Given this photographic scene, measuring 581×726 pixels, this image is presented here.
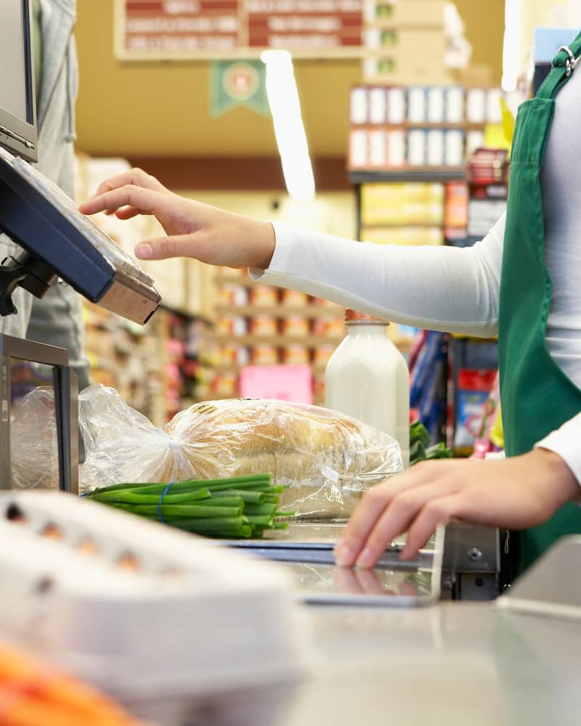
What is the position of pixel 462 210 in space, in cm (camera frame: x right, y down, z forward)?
(109, -96, 622)

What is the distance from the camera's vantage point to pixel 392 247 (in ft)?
5.19

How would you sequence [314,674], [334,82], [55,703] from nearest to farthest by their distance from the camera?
[55,703], [314,674], [334,82]

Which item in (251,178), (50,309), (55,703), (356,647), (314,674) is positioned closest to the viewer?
(55,703)

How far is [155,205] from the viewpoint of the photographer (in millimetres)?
1298

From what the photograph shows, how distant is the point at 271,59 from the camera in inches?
256

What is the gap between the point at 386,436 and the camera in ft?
5.16

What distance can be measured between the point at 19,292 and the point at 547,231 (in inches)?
35.7

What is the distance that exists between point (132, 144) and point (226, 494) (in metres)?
11.5

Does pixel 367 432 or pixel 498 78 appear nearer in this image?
pixel 367 432

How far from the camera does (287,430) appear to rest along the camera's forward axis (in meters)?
1.46

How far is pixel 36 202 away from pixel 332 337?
8.91 metres

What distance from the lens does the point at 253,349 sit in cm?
969

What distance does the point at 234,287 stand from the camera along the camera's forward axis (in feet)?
32.1

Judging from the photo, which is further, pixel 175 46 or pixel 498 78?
pixel 498 78

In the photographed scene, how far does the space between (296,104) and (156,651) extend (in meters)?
8.11

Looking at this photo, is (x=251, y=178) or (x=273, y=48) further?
(x=251, y=178)

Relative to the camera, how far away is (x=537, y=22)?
3955 mm

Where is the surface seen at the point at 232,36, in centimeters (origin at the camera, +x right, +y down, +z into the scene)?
(-36, -202, 611)

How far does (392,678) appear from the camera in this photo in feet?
1.81

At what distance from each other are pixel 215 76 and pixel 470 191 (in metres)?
3.50

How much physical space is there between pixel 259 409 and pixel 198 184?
36.9ft

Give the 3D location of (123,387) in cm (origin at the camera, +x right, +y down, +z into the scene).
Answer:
(-176, 26, 1033)
